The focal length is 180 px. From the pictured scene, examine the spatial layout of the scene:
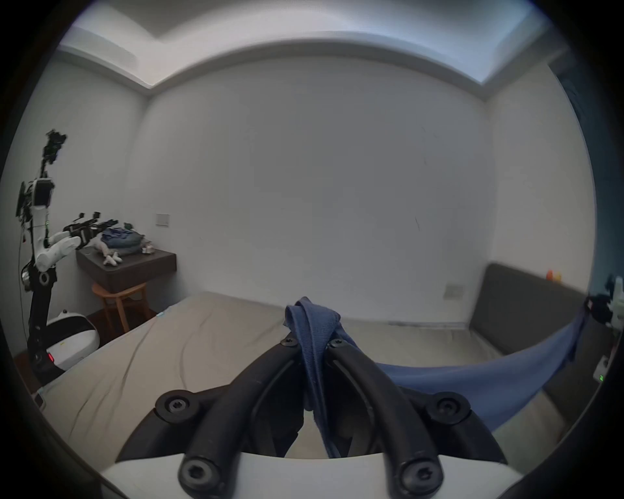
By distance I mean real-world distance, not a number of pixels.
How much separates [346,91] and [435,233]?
1.024m

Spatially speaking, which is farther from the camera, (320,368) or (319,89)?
(319,89)

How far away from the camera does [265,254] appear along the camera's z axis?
104.8 centimetres

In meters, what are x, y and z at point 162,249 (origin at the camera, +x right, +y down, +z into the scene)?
(-1.149, -0.010, 1.119)

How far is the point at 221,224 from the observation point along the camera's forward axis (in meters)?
1.044

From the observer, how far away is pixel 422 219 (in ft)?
3.073

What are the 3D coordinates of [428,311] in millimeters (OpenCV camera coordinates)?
(760, 399, 1012)

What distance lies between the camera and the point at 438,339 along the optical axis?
0.838m

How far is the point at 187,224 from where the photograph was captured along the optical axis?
106.7 cm

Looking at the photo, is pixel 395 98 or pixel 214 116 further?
pixel 214 116

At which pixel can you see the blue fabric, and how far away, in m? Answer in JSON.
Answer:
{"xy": [314, 337], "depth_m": 0.099}

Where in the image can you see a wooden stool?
(123,299)

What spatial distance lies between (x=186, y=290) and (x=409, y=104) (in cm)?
200.1

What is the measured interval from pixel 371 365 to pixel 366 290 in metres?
1.019

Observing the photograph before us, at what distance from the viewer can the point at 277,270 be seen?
105.7 centimetres

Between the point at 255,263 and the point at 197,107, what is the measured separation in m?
1.267

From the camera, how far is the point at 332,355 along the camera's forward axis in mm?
83

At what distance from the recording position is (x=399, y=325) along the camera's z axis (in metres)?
1.004

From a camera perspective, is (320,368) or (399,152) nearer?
(320,368)
